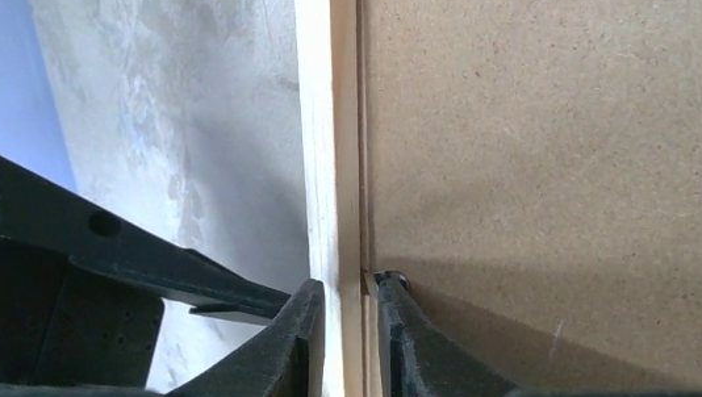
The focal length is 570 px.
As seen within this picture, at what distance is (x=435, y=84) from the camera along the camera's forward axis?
120mm

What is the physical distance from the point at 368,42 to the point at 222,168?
12.9cm

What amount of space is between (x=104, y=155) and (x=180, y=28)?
0.202 m

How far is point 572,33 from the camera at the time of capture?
0.301 ft

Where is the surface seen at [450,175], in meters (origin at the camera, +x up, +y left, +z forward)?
(0.005, -0.021, 0.122)

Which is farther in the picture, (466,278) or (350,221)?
(350,221)

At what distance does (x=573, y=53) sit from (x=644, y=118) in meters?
0.016

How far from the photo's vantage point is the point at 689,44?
0.078m

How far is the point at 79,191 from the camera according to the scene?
522 mm

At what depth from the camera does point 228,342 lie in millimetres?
301

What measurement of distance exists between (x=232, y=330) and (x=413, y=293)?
6.79 inches

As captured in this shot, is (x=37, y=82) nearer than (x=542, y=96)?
No

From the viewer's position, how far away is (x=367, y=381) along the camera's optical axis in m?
0.173

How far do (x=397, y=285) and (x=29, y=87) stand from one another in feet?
1.612

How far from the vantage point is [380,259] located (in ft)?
0.494

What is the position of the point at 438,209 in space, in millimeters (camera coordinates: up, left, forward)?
(-3, -19, 128)

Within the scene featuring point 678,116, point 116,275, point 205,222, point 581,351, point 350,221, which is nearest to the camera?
point 678,116

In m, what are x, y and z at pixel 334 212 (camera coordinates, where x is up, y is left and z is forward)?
(-0.004, 0.004, 0.148)

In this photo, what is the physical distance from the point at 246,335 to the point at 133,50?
158mm

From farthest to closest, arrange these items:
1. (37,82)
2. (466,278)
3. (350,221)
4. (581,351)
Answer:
(37,82)
(350,221)
(466,278)
(581,351)

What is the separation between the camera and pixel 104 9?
0.322m

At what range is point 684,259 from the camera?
8.6cm

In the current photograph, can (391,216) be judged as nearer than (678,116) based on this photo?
No
